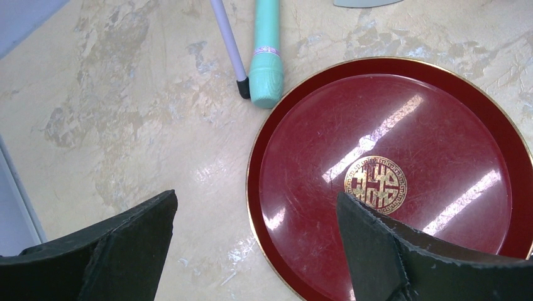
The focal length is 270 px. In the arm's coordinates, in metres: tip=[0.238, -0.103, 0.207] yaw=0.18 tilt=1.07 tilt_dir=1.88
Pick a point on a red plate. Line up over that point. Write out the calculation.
Red plate: pixel (385, 132)
Going straight down, the gripper lands at: (297, 204)
Offset right in the picture ≈ 0.108 m
Offset up in the picture ≈ 0.086 m
Picture right, in the arm's axes = (cos(yaw), sin(yaw)) = (cos(0.18), sin(0.18)) = (0.984, 0.179)
Picture up, in the arm's axes = (-sin(yaw), cos(yaw)) = (-0.179, 0.984)
Move = offset right · picture right + offset up · picture up = 0.108 · (0.984, 0.179) + 0.086 · (-0.179, 0.984) = (0.091, 0.104) m
New position = tip + move = (0.238, -0.103) + (0.091, 0.104) = (0.329, 0.001) m
Length of the move = √(0.091² + 0.104²) = 0.138 m
Lined up before moving (within 0.02 m)? 0.138 ≥ 0.02, so no
